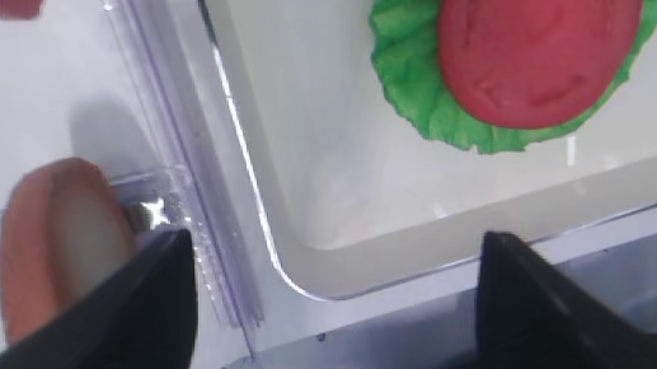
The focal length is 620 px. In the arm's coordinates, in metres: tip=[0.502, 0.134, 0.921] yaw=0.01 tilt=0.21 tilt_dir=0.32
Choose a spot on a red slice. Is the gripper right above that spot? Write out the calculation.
Red slice: at (540, 12)
Spot straight below the gripper: (266, 78)
Gap right in the picture: about 0.099 m
Gap up in the picture: about 0.028 m
Picture right, in the arm's axes = (cos(yaw), sin(yaw)) = (cos(0.01), sin(0.01)) = (1.000, 0.010)
Picture up, in the arm's axes = (-sin(yaw), cos(yaw)) = (-0.010, 1.000)
Move = gap right * picture right + gap up * picture up = 0.099 * (1.000, 0.010) + 0.028 * (-0.010, 1.000) = (0.099, 0.029) m
Goal = tip + move = (0.502, 0.134) + (0.099, 0.029) = (0.601, 0.163) m
Length of the move = sqrt(0.099^2 + 0.029^2) = 0.103 m
Lined up (within 0.02 m)? 0.103 >= 0.02, so no
